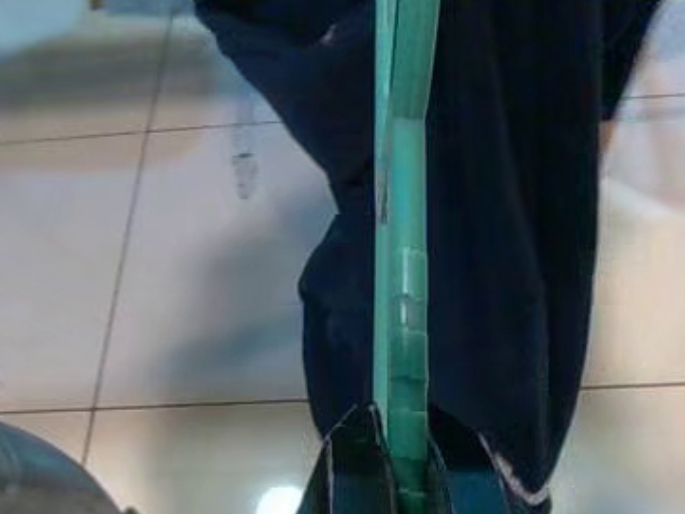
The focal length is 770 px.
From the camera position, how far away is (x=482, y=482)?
81 millimetres

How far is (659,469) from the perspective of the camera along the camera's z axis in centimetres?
85.7

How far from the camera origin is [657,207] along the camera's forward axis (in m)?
1.092

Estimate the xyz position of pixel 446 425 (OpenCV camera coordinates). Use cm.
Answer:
(1.2, 2.0, 9.0)

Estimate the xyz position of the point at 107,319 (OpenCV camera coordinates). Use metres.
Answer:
(-0.347, 0.093, 1.119)

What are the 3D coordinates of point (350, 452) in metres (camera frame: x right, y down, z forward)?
(0.001, 0.022, 0.083)

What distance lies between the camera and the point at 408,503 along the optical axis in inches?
3.32

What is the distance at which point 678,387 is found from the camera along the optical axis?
910 mm

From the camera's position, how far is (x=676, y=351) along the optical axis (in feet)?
3.091

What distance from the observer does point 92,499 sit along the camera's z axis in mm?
502

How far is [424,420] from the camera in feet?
0.287

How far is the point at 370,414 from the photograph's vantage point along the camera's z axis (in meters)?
0.091
